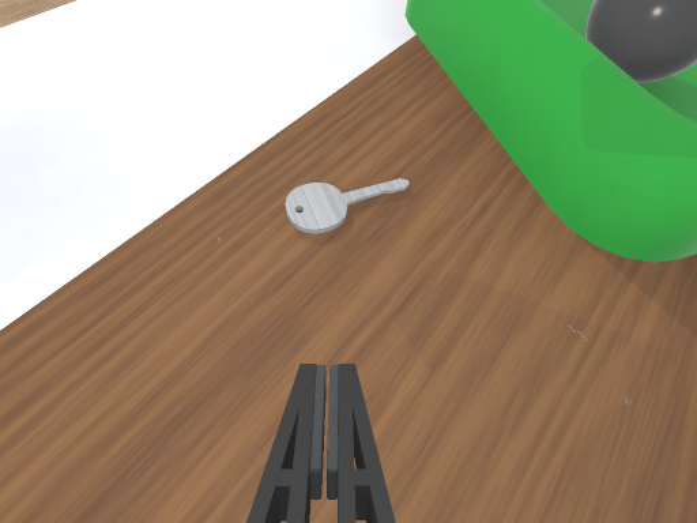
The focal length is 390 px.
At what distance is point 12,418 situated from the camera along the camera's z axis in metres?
0.12

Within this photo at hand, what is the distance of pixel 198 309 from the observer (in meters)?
0.14

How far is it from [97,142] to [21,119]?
45mm

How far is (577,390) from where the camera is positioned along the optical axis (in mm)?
137

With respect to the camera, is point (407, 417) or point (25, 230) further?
point (25, 230)

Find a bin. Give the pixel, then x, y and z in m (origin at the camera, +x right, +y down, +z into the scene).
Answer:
[576, 119], at (0.093, -0.058, 0.157)

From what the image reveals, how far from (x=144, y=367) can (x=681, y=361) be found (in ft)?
0.64

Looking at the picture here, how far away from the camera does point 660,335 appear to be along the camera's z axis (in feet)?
0.49

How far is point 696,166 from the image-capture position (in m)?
0.13

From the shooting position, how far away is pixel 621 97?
5.41 inches

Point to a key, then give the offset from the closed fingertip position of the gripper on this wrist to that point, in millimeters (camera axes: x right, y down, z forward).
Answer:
[330,203], offset (-3, -57, 70)

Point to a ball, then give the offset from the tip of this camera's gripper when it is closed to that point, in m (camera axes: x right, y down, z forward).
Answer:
(645, 36), offset (0.157, -0.146, 0.095)

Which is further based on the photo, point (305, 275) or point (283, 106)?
point (283, 106)

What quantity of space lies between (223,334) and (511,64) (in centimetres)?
17.7

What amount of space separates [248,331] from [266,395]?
2.4 cm

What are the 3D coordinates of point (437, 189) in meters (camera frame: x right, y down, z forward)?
(0.043, -0.034, 0.185)

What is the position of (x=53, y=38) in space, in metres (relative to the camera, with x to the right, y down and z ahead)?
(-0.179, -0.135, 0.235)

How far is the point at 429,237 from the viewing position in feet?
0.56

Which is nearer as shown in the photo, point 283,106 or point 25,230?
point 25,230

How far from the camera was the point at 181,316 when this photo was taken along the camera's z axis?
0.469 ft
